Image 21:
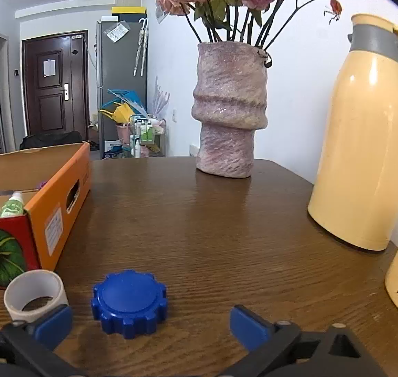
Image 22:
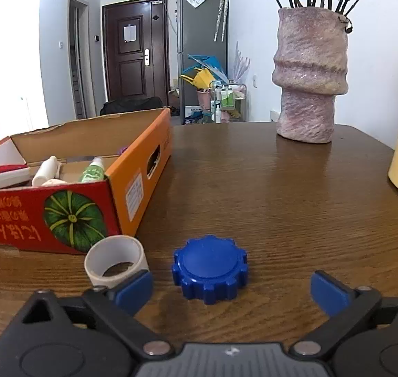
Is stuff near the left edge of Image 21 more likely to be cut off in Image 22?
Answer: No
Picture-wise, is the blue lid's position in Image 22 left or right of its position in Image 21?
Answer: Right
